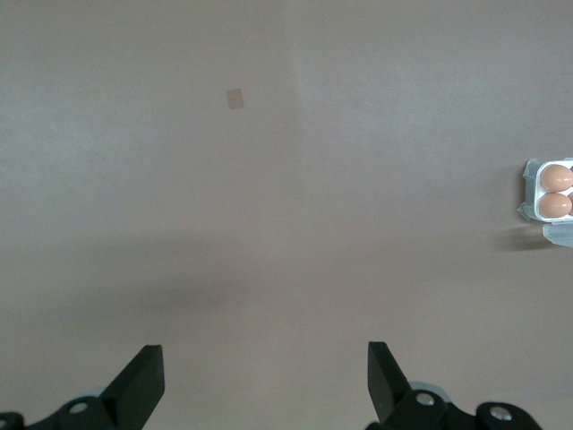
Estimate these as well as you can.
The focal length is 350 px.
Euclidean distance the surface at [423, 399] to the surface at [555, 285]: 26.5 inches.
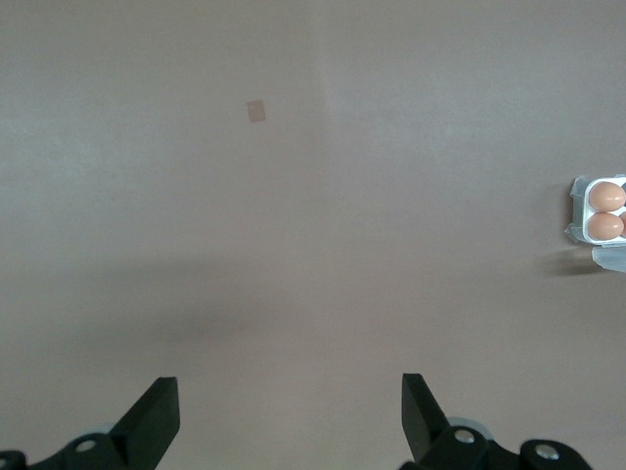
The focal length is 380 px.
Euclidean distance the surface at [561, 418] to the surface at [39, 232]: 35.5 inches.
